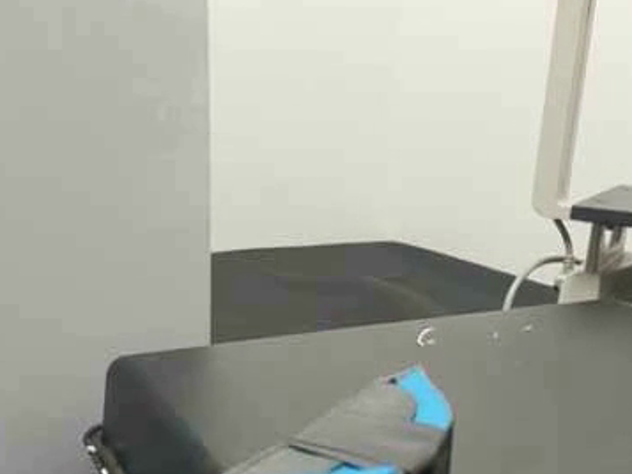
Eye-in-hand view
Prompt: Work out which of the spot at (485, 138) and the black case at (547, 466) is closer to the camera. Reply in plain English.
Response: It's the black case at (547, 466).

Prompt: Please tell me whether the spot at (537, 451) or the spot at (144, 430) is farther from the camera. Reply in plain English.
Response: The spot at (144, 430) is more distant.

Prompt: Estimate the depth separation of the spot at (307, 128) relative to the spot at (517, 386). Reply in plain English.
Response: Roughly 74 centimetres farther from the camera.

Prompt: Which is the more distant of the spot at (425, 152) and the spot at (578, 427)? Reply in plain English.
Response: the spot at (425, 152)

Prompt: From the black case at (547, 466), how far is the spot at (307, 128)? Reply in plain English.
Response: Around 83 centimetres, point to point.

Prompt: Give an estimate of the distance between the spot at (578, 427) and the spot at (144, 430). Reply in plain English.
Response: ~15 centimetres

